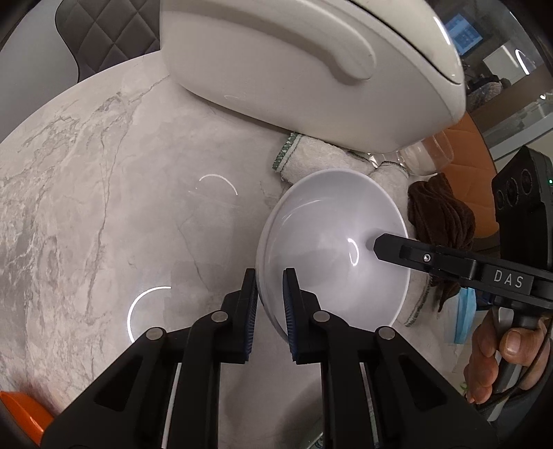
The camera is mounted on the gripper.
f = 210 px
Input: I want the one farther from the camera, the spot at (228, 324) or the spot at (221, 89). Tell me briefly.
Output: It's the spot at (221, 89).
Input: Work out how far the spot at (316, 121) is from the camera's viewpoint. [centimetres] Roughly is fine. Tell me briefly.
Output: The camera is 16 cm from the spot at (316, 121).
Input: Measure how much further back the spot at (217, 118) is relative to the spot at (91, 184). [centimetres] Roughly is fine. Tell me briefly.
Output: About 6 cm further away.
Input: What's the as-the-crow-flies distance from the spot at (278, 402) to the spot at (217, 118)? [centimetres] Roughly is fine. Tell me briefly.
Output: The distance is about 29 cm.
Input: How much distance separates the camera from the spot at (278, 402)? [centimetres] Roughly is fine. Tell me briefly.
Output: It's about 15 cm away.
